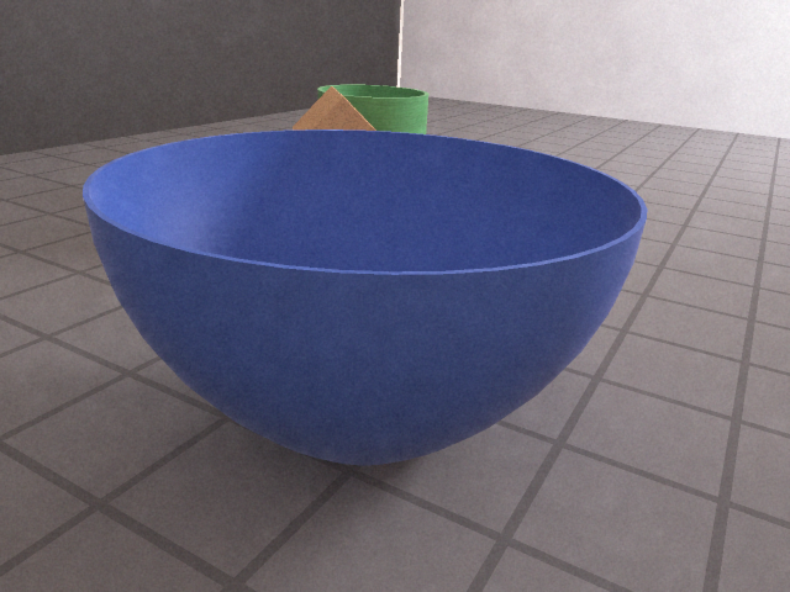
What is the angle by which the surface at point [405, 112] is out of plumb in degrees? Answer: 0
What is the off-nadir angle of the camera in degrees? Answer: 66
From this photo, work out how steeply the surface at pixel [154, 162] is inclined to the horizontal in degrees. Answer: 87
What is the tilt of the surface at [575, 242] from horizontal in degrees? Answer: 71
